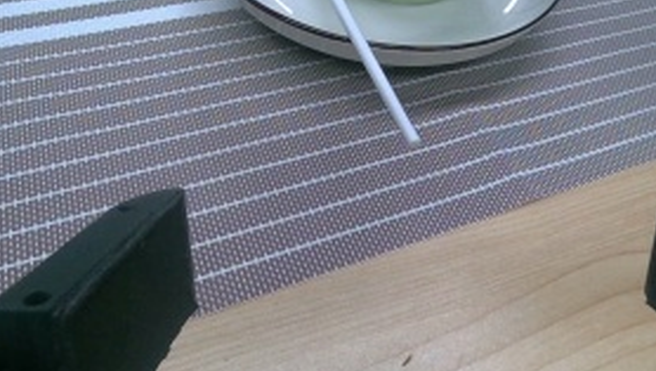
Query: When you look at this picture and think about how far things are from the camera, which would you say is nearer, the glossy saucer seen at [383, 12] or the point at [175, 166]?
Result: Looks like the point at [175, 166].
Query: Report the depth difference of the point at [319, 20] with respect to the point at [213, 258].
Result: By about 6.8 centimeters.
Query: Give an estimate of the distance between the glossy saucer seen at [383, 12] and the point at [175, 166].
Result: ~12.5 centimeters
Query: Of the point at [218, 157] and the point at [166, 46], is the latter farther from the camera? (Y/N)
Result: Y.
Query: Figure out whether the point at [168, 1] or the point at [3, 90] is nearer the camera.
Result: Should be the point at [3, 90].
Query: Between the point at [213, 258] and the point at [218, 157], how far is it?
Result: Straight line: 4.4 centimeters.
